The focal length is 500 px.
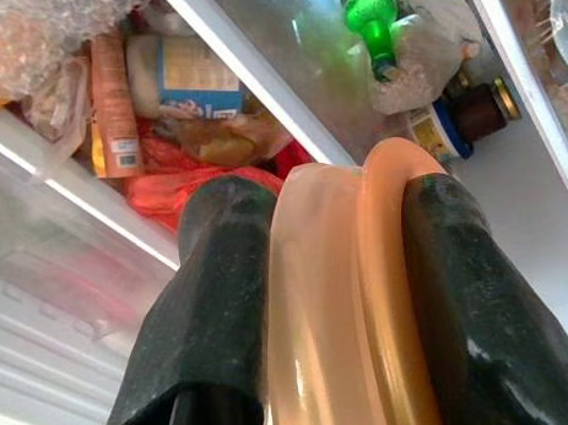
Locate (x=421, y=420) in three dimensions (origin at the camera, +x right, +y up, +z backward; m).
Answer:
(0.017, -0.026, -0.064)

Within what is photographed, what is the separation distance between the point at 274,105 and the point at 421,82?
0.284 meters

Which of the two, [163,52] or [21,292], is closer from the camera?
[163,52]

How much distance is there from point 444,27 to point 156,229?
37.4 cm

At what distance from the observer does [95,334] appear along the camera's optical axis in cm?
69.9

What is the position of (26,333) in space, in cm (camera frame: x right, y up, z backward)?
(-34.1, -16.0, -68.1)

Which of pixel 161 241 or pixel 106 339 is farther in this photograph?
pixel 106 339

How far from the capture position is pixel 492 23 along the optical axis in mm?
255

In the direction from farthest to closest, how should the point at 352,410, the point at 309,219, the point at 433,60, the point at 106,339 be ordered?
the point at 106,339, the point at 433,60, the point at 309,219, the point at 352,410

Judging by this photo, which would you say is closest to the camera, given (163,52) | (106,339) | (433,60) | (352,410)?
(352,410)

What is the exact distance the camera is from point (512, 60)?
27.6 cm

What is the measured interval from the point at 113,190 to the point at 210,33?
0.790 feet

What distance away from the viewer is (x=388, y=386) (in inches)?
2.61

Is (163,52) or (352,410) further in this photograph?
(163,52)

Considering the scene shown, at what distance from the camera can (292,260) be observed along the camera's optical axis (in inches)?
3.21

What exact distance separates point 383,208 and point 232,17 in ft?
1.003

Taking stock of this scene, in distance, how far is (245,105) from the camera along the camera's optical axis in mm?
459

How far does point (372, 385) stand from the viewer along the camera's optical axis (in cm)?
6.8

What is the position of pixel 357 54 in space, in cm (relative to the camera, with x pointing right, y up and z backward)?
(8.7, 18.5, -57.3)

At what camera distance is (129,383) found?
0.064 m

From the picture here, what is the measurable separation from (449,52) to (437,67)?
23 mm

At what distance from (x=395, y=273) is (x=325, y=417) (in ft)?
0.076

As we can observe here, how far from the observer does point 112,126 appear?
414 millimetres
